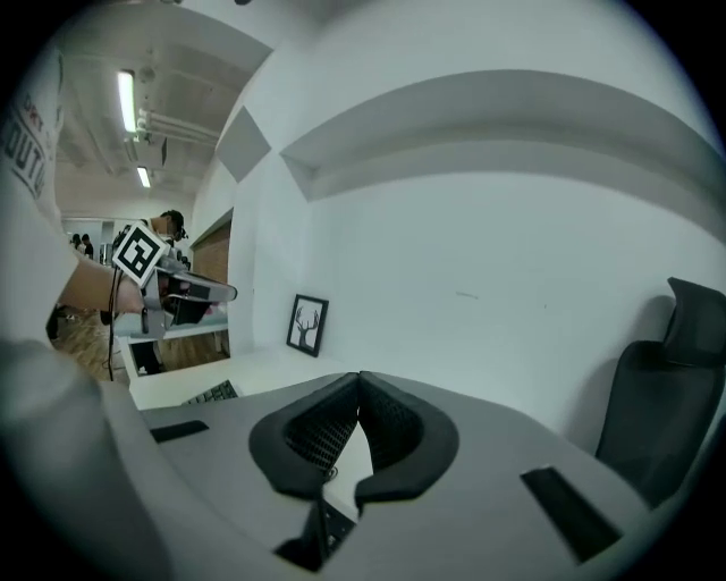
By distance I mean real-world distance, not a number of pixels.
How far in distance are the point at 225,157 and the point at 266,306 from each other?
77.0cm

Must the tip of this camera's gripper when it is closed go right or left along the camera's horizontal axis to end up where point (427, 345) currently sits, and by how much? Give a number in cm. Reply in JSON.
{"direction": "right", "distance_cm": 17.2}

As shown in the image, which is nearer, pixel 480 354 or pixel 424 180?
pixel 480 354

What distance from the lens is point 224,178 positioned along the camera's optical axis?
3.838ft

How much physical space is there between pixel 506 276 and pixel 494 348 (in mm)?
162

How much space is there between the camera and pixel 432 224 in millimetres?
387

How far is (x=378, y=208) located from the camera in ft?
1.537

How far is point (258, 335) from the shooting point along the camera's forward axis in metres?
0.547

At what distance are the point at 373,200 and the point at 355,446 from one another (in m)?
0.599

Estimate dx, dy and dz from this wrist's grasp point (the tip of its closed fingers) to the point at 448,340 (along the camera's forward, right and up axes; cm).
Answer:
(26.6, 21.5, -7.2)

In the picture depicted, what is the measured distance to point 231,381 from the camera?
0.356m

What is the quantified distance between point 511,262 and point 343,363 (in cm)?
54.8

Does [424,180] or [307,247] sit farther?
[307,247]

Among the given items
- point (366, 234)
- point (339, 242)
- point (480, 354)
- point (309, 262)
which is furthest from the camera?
point (309, 262)

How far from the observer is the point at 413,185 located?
40.7 centimetres

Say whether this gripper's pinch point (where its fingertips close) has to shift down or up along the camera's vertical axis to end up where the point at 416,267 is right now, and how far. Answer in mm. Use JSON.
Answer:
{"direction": "up", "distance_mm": 106}

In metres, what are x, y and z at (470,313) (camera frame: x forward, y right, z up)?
(0.346, 0.246, -0.057)

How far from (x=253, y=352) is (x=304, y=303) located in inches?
10.12

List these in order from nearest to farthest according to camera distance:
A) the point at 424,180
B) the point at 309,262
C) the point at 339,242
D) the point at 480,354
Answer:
the point at 480,354
the point at 424,180
the point at 339,242
the point at 309,262

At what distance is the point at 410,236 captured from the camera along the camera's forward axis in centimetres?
42.1

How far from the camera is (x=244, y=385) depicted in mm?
358

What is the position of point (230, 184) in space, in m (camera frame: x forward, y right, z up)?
(1.000, -0.990, 0.793)

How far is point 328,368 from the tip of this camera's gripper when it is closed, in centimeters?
45.9

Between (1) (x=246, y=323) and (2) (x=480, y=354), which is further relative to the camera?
(1) (x=246, y=323)

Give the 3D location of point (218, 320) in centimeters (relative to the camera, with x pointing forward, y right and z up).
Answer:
(80.2, -80.9, -18.3)

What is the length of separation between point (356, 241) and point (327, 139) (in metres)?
0.352

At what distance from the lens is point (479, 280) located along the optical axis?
33.4 cm
